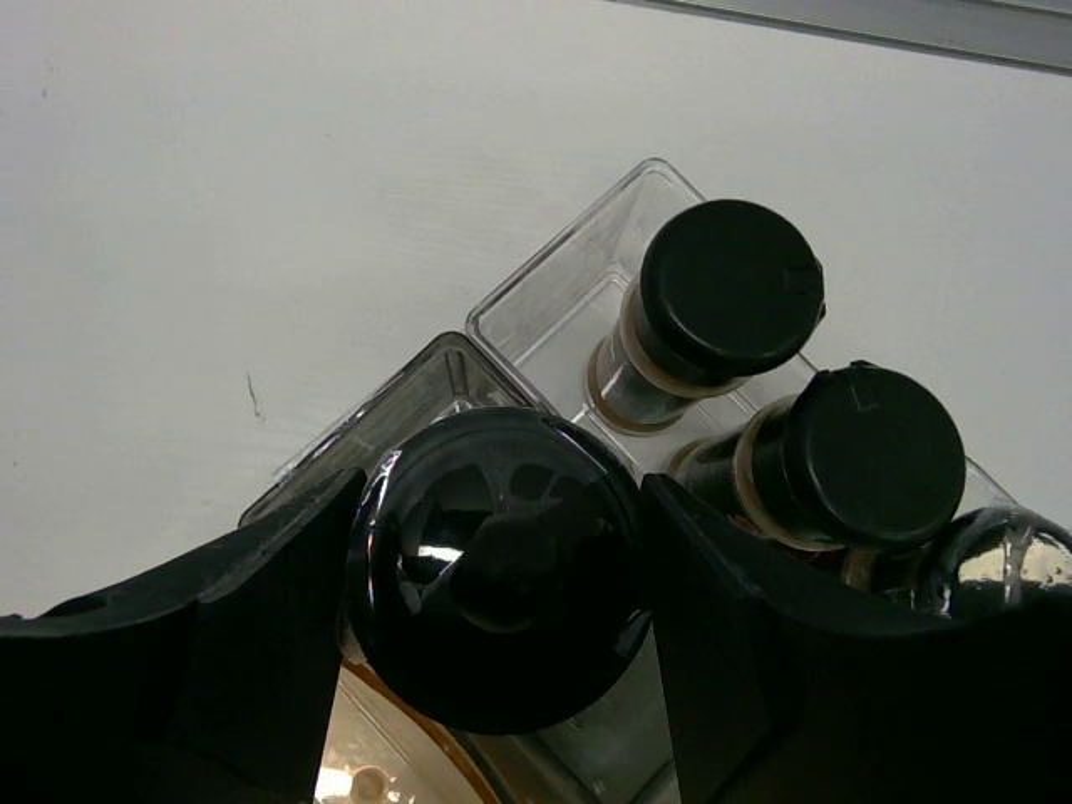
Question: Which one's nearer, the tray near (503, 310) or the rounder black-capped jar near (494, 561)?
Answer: The rounder black-capped jar.

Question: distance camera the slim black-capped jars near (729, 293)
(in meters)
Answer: Approx. 0.140 meters.

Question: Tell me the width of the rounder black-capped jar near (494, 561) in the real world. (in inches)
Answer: Approx. 2.1 inches.

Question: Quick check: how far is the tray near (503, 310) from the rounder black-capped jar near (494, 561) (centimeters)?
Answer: Approx. 9.1 centimeters.

